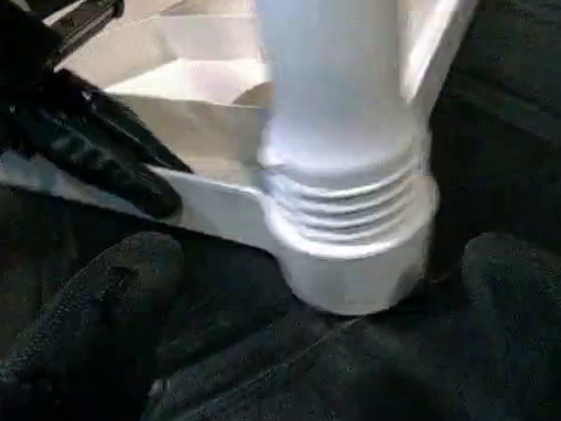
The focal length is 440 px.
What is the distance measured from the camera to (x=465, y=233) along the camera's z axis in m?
0.20

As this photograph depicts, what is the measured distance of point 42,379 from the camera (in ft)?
0.19

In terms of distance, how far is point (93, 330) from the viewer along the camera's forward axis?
0.07 metres

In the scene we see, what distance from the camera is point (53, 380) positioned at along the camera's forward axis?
2.32 inches

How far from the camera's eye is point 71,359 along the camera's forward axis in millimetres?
61

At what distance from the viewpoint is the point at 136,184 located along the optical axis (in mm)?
190
